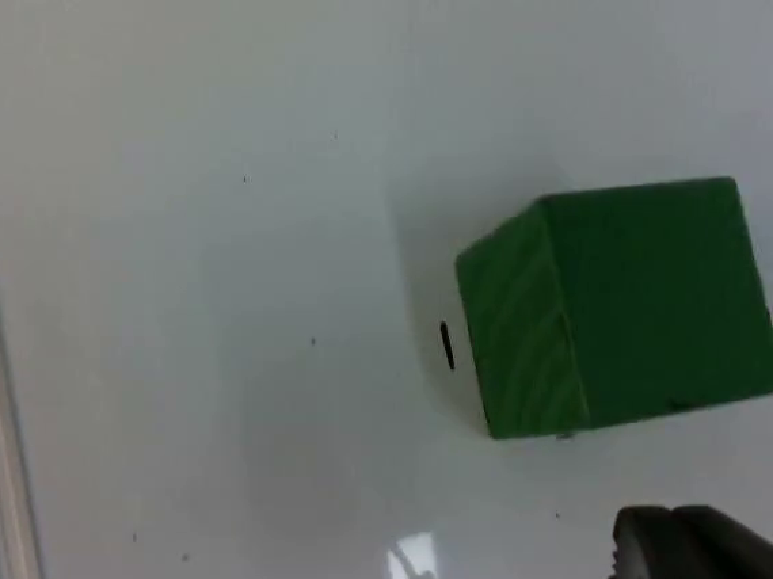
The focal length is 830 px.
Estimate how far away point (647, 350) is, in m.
0.17
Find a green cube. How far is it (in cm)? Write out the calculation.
Position in the image: (617, 308)
Edge pixels: (591, 189), (638, 419)
Span in pixels = sqrt((638 - 591)**2 + (419 - 189)**2) = 235 px
Real span ~ 5.0 cm
Depth = focal length * real span / span in pixels = 830 * 5.0 / 235 = 17.7 cm
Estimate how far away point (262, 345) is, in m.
0.21
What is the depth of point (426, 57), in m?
0.24
